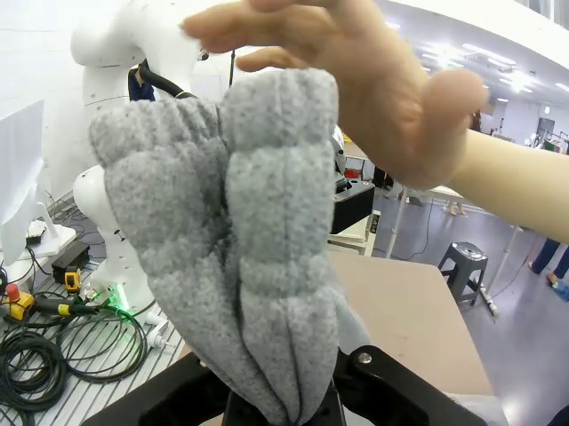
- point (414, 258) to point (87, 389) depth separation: 2.1 metres.
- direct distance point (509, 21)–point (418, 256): 3.1 metres.
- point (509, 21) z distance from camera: 2.6 metres.
